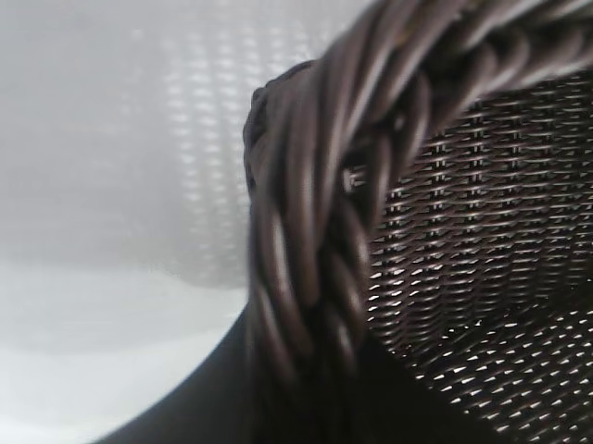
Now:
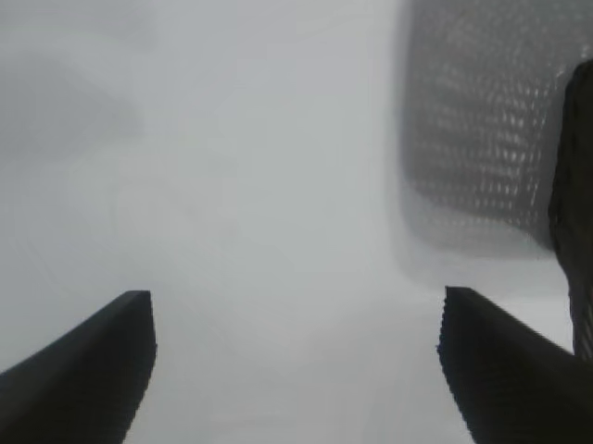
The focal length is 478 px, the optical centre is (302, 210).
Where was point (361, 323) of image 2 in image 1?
out of view
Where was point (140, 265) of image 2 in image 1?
out of view
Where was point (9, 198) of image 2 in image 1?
out of view
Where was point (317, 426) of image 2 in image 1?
out of view
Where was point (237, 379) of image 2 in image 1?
out of view
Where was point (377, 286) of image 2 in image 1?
out of view
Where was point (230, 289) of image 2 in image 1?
out of view
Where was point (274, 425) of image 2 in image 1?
out of view
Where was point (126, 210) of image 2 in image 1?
out of view
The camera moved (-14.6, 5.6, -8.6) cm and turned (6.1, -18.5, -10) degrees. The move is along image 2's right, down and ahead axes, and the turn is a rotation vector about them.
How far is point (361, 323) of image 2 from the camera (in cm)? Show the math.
In image 1: out of view, so can't triangulate
Depth ≈ 33.7 cm
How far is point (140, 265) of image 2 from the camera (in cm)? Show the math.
In image 1: out of view, so can't triangulate
Depth ≈ 32.5 cm
